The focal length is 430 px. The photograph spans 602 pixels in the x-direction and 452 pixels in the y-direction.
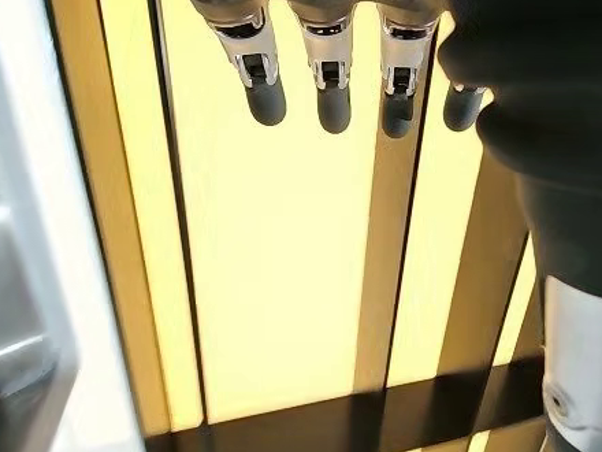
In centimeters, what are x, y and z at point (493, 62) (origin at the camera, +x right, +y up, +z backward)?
(2.7, 2.3, -5.6)

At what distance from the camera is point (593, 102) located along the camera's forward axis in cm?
4.8

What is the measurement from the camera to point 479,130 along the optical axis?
6.6 cm

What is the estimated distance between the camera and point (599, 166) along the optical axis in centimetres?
5.0

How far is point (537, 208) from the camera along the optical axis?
0.06 metres

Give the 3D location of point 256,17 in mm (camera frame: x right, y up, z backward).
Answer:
(-11, 55, -114)

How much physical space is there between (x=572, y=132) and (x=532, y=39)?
13 millimetres

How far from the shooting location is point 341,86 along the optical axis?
0.16 meters

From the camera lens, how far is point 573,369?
2.68 inches

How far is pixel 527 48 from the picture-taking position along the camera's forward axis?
0.167 feet

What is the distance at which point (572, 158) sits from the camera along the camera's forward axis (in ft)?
0.17

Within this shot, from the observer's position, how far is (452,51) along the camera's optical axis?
0.205 ft

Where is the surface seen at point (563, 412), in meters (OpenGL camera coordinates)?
(0.048, -0.035, -0.074)
